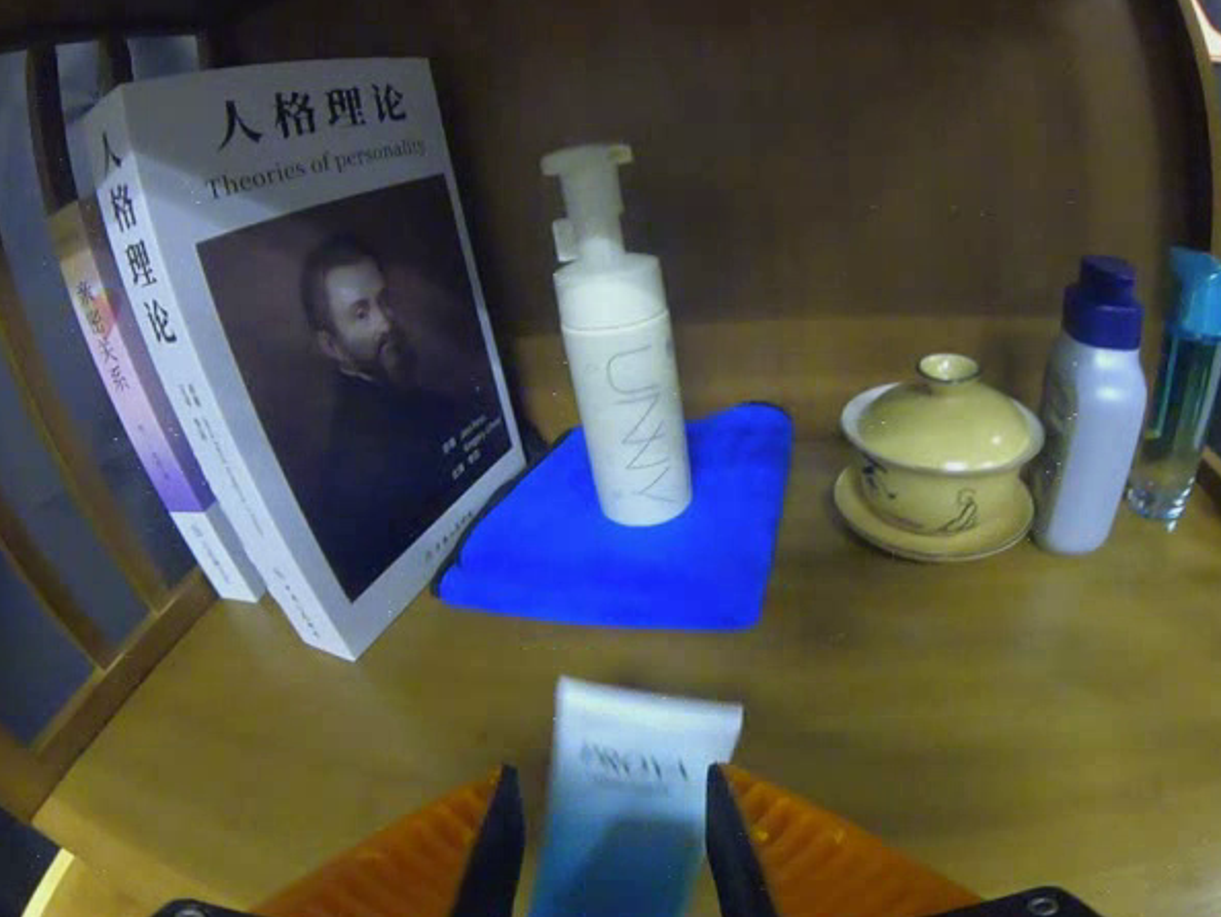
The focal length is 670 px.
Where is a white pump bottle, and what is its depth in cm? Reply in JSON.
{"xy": [609, 280], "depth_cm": 23.9}
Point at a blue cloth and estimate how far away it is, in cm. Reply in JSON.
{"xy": [553, 564], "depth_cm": 27.3}
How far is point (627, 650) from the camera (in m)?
0.25
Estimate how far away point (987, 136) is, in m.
0.24
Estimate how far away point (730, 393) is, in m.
0.37
